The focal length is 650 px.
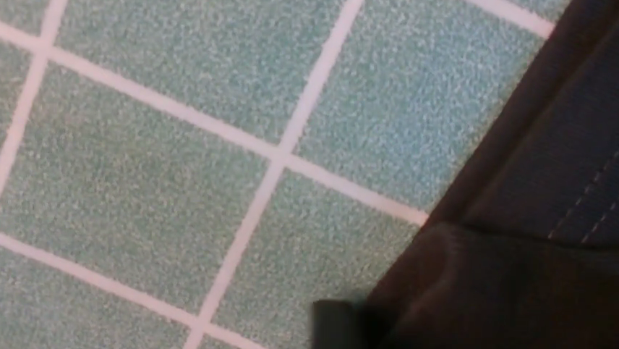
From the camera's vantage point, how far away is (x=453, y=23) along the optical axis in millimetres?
116

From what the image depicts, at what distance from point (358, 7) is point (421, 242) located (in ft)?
0.15

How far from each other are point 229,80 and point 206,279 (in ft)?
0.13

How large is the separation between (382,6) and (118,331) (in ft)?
0.27

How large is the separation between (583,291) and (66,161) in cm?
9.9

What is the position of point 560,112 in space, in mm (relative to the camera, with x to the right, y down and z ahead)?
(43, -11, 119)

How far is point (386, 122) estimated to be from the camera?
120 millimetres

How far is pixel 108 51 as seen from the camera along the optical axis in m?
0.12

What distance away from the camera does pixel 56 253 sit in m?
0.13

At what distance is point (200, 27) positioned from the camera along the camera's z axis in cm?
11.6

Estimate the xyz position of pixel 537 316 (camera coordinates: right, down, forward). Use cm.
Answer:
(4.2, 2.7, 12.6)

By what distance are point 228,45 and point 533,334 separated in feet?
0.26

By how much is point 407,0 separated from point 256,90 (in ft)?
0.10

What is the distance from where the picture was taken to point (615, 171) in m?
0.12

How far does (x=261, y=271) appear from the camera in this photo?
0.420 feet

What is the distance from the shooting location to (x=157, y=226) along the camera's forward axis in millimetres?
125

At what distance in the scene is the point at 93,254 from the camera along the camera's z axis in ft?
0.42

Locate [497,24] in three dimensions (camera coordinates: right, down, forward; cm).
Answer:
(3.2, -2.6, 11.6)
